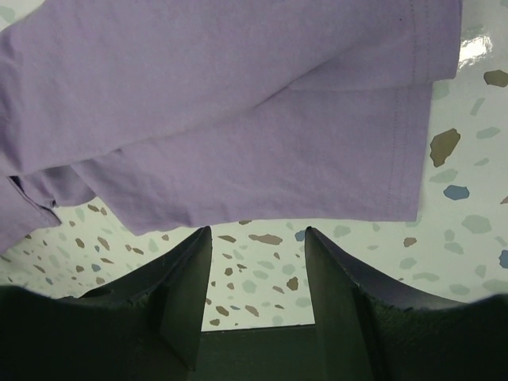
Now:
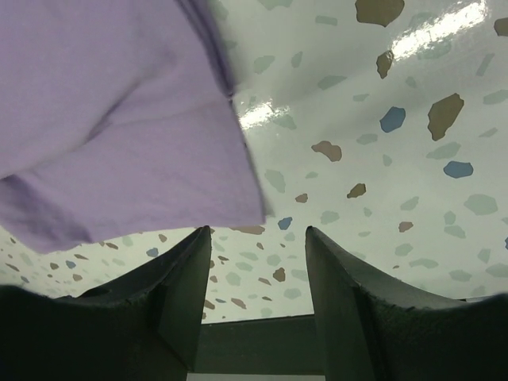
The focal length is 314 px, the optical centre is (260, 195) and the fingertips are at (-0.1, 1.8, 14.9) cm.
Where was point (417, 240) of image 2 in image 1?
[420, 255]
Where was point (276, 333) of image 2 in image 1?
[285, 342]
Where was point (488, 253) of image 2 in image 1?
[484, 269]
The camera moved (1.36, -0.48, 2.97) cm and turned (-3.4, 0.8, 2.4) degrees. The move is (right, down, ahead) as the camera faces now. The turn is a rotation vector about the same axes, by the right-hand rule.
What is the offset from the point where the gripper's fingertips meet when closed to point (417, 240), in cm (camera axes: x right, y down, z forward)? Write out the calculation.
Match in image 1: (420, 255)
Lens distortion: small
Without the rotation = (420, 255) rotated by (3.4, -0.8, -2.4) degrees = (415, 229)
Disparity in y = 229 - 240 = -11 px
Pixels from centre = 229 - 195 = 34 px
Depth = (focal length * move down - pixels from centre * move ahead) / disparity = (314 * (-0.48) - 34 * 2.97) / (-11) = (-150.72 - 100.98) / (-11) = -251.7 / (-11) = 22.9 cm
Right of the camera ≈ 11.6 cm
Down from the camera ≈ 3.4 cm
From the fingertips = (right, down, depth) - fingertips = (11.6, 3.4, 22.9) - (-0.1, 1.8, 14.9) = (11.7, 1.6, 8.0) cm
Between the fingers? no
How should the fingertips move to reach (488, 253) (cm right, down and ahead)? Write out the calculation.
Match in image 1: (484, 269)
Lens distortion: small
Without the rotation = (484, 269) rotated by (3.4, -0.8, -2.4) degrees = (477, 240)
Disparity in y = 240 - 253 = -13 px
Pixels from centre = 240 - 195 = 45 px
Depth = (focal length * move down - pixels from centre * move ahead) / disparity = (314 * (-0.48) - 45 * 2.97) / (-13) = (-150.72 - 133.65) / (-13) = -284.37 / (-13) = 21.9 cm
Right of the camera ≈ 16.2 cm
Down from the camera ≈ 4.1 cm
From the fingertips = (right, down, depth) - fingertips = (16.2, 4.1, 21.9) - (-0.1, 1.8, 14.9) = (16.3, 2.3, 7.0) cm
Between the fingers? no
